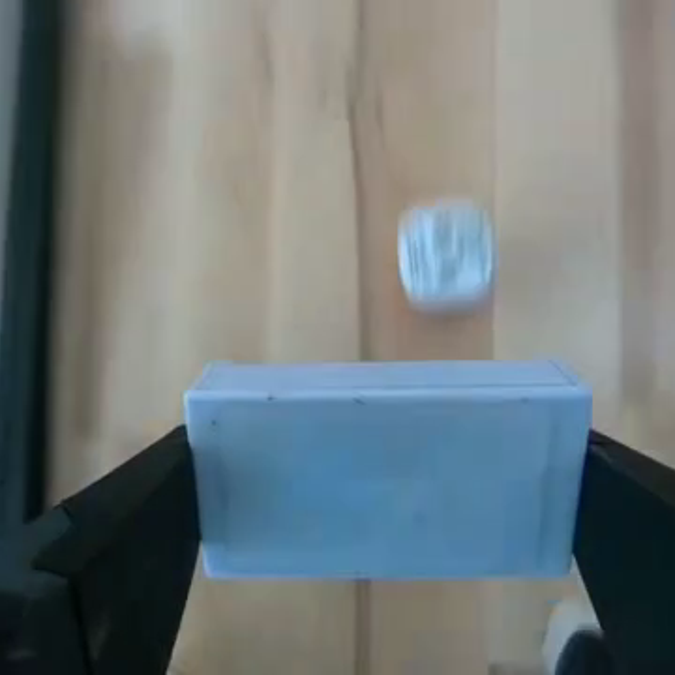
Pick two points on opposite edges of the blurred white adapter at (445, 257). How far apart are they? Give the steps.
Actual size ~ 3.2 cm
Edge pixels: (398, 257), (495, 257)
Size in pixels = 495 - 398 = 97 px
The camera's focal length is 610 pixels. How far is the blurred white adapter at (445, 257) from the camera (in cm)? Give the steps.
Distance from the camera = focal length * actual size / size in pixels = 610 * 3.2 / 97 = 20.1 cm
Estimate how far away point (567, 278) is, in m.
0.226
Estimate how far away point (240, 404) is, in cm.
9.1
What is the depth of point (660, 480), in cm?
8.2
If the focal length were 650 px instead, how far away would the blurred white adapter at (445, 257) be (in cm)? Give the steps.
Distance from the camera = focal length * actual size / size in pixels = 650 * 3.2 / 97 = 21.4 cm
